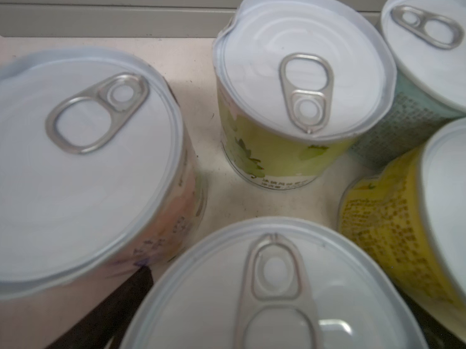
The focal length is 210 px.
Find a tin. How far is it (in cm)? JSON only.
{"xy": [304, 64], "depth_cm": 8.5}
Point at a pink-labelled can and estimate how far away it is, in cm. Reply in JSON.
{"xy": [78, 191], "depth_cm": 6.0}
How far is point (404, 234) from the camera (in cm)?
7.1
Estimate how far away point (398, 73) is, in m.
0.09
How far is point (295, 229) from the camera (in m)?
0.06
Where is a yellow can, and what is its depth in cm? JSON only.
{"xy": [446, 218], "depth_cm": 6.6}
